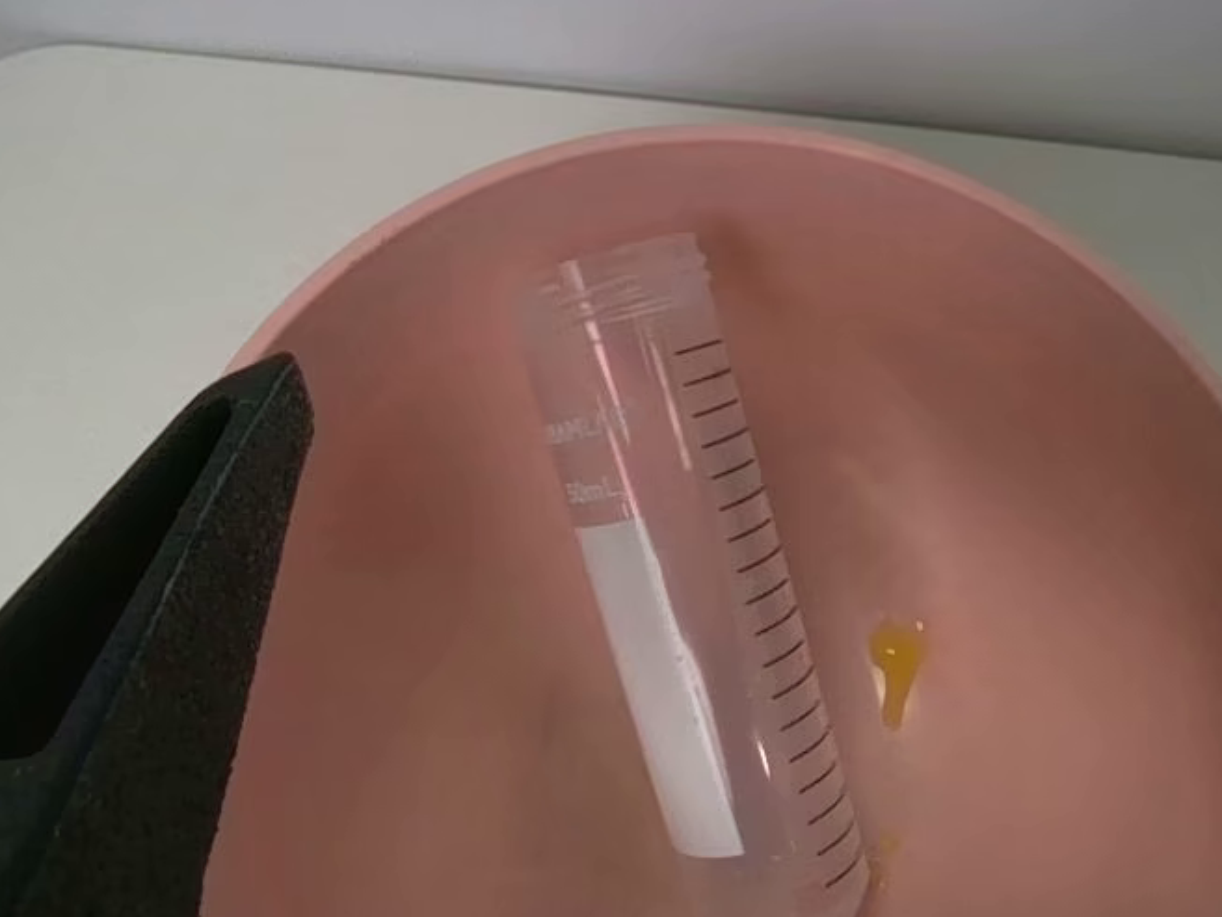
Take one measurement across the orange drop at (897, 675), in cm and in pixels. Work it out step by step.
Real span ≈ 1.8 cm
Edges: (897, 622), (897, 726)
Span in pixels = 726 − 622 = 104 px
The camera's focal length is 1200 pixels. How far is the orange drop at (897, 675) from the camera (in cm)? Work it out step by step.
Depth = focal length × real span ÷ span in pixels = 1200 × 1.8 ÷ 104 = 20.8 cm
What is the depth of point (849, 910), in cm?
18.5
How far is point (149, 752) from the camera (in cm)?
8.2
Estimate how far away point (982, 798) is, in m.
0.197
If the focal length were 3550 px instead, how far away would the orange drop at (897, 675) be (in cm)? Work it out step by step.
Depth = focal length × real span ÷ span in pixels = 3550 × 1.8 ÷ 104 = 61.4 cm
